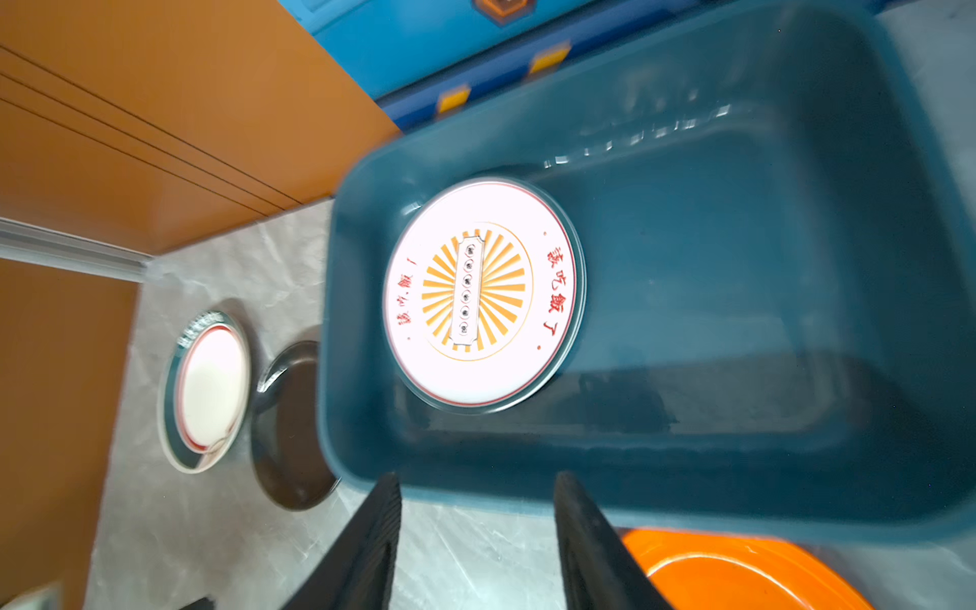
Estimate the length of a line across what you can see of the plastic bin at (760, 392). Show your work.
Real span: about 25.2 cm
Opposite edges: (647, 35), (647, 525)
Apparent span = 525 - 35 = 490 px
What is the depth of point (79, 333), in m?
0.545
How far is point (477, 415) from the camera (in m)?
0.276
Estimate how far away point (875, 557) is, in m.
0.179
